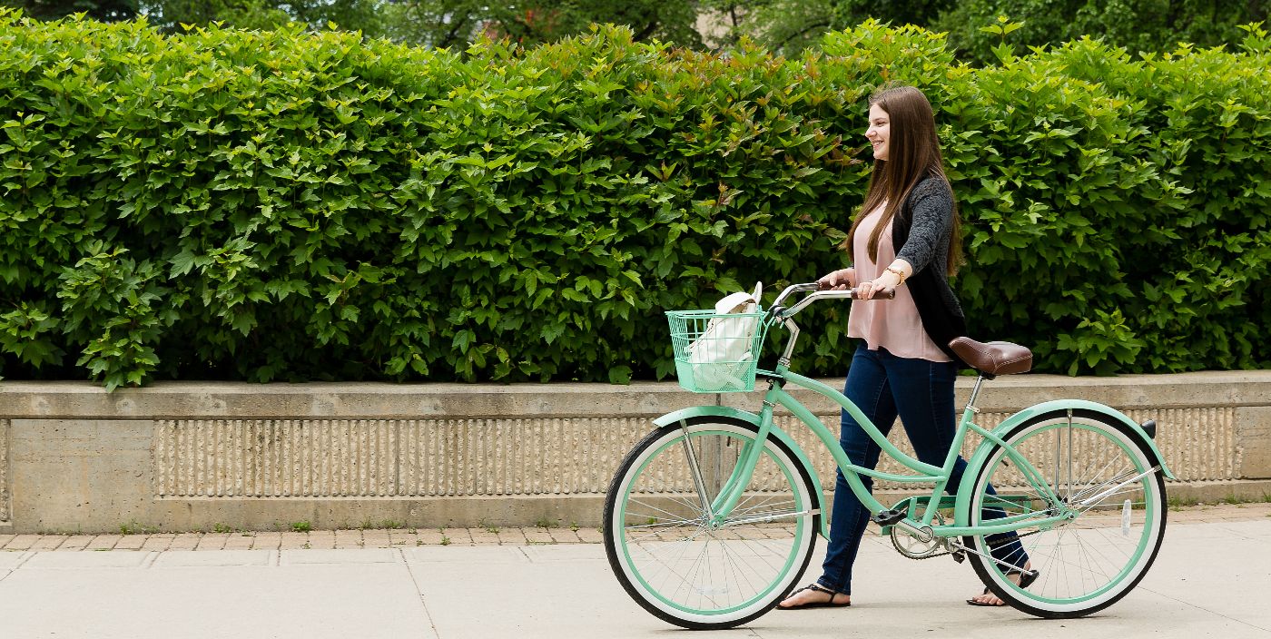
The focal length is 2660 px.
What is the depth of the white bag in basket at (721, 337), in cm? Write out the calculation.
Edge pixels: (757, 282), (718, 392)
Actual size ~ 36.6 cm
Size in the image = sqrt((757 - 718)**2 + (392 - 282)**2) = 117 px
Distance = focal length * actual size / size in the image = 2660 * 36.6 / 117 = 832.1 cm
